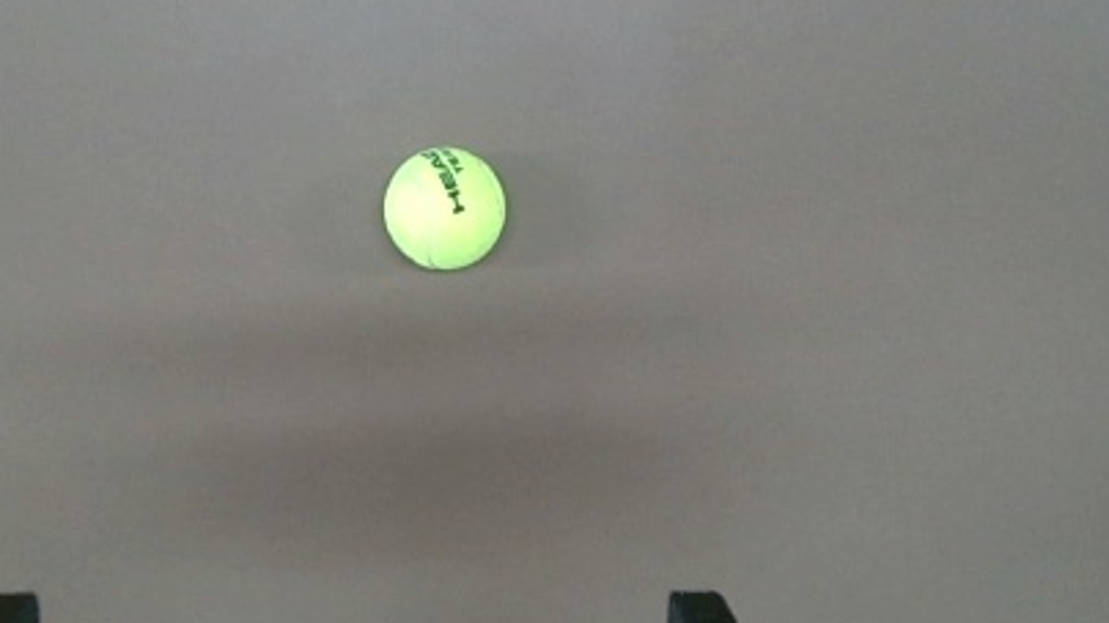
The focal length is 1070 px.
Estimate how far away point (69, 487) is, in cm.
63.9
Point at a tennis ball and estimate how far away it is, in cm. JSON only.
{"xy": [446, 193], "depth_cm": 55.7}
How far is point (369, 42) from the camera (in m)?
0.603
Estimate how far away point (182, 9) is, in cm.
60.1
